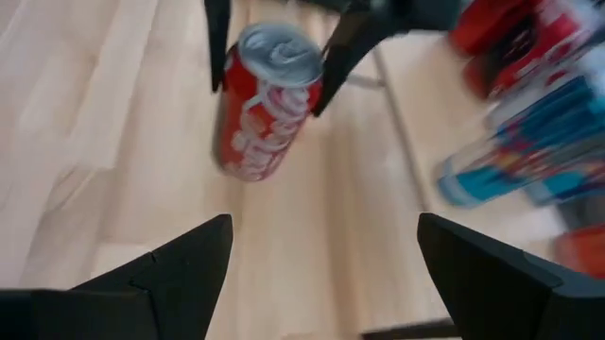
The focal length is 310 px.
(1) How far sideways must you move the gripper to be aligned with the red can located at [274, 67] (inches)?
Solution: Left 1.0 in
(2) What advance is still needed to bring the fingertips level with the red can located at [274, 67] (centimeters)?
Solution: ~9.2 cm
